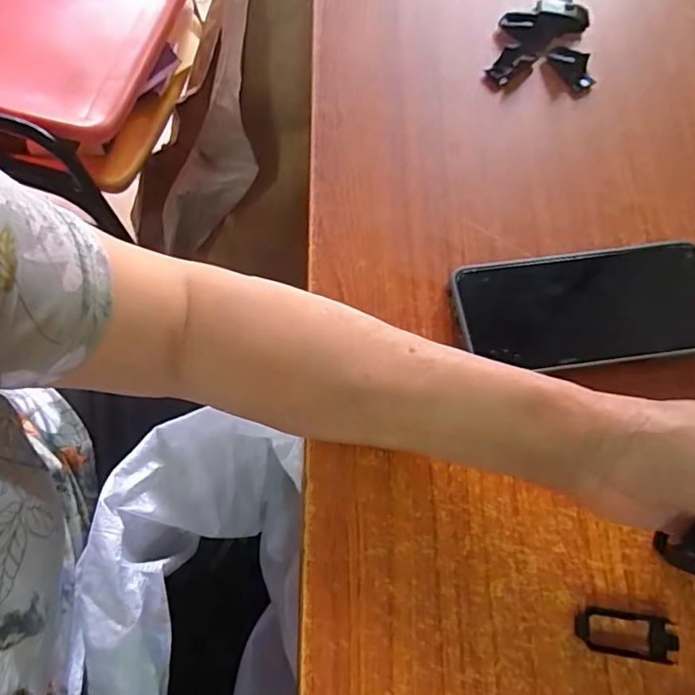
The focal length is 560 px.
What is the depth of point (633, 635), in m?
0.287
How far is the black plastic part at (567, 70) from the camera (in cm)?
41.9
